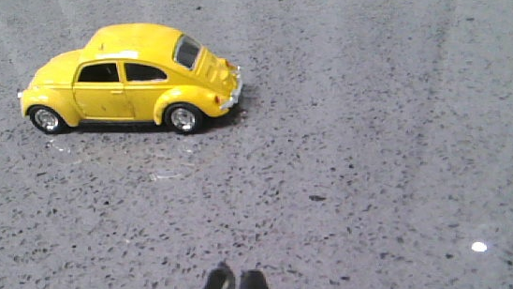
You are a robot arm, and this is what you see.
Q: the yellow beetle, width
A: Approximately 4.8 cm.
Q: What's the real length of the yellow beetle, longest dimension?
A: That's around 10.1 cm.
Q: What distance is the yellow beetle from the camera at?
A: I'd estimate 21.0 cm.
